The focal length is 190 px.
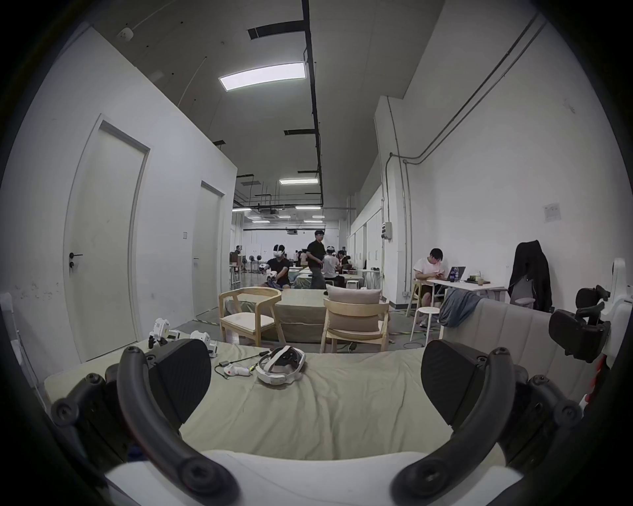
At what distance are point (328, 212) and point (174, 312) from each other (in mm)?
6985

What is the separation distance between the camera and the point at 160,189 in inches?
67.99

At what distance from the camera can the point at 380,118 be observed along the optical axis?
4.092 metres

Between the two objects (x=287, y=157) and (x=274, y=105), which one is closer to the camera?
(x=274, y=105)

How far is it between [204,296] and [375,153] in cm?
739.7

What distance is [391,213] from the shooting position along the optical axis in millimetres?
3989

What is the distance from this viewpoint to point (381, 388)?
2.140ft

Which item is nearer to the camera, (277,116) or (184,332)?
(184,332)

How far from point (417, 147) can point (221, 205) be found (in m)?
4.487

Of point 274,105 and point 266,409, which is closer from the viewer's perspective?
point 266,409

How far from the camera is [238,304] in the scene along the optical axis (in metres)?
1.821

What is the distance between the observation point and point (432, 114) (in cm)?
255.8

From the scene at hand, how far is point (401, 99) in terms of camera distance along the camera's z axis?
3.617m

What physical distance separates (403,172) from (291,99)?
3482 mm

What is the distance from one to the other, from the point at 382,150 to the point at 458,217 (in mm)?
2884

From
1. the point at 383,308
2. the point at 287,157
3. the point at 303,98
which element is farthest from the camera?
the point at 287,157

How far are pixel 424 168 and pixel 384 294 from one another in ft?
10.115

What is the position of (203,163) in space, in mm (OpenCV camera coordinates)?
(-1910, -1535, 2572)

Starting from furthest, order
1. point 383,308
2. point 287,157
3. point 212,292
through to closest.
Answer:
point 287,157 → point 212,292 → point 383,308

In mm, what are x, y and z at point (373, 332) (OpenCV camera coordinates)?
(462, 644, 1406)

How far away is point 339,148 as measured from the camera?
6.379 m

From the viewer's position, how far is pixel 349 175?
8.425 m

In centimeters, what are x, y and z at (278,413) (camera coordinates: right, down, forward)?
(-14.0, 57.9, 50.9)
